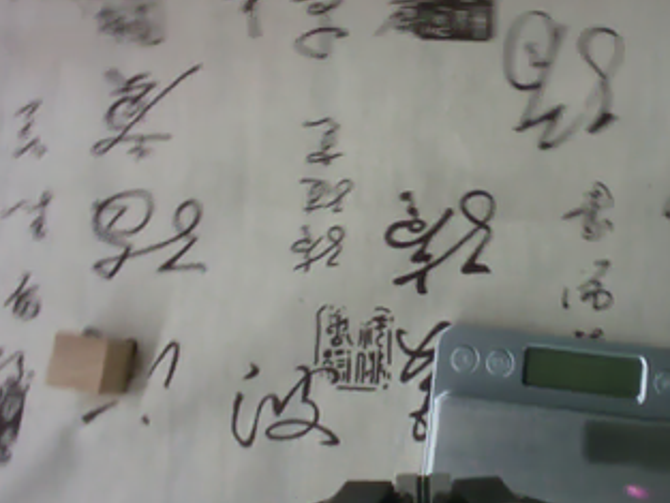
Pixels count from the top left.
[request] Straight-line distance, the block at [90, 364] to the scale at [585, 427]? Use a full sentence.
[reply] The actual distance between the block at [90, 364] and the scale at [585, 427] is close to 17.1 centimetres.
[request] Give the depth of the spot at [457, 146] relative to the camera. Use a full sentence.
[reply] In camera coordinates, the spot at [457, 146] has a depth of 34.5 centimetres.
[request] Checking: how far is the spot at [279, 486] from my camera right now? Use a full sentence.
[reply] The distance between the lens and the spot at [279, 486] is 35.0 centimetres.
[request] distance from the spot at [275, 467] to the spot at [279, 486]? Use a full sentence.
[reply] Measured point to point, the spot at [275, 467] and the spot at [279, 486] are 0.7 centimetres apart.
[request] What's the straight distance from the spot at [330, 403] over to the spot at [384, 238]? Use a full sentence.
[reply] The Euclidean distance from the spot at [330, 403] to the spot at [384, 238] measures 6.2 centimetres.
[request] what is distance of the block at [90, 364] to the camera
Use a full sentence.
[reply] The block at [90, 364] has a depth from the camera of 34.4 centimetres.
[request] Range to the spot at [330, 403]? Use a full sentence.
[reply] The image puts the spot at [330, 403] at a depth of 35.0 centimetres.
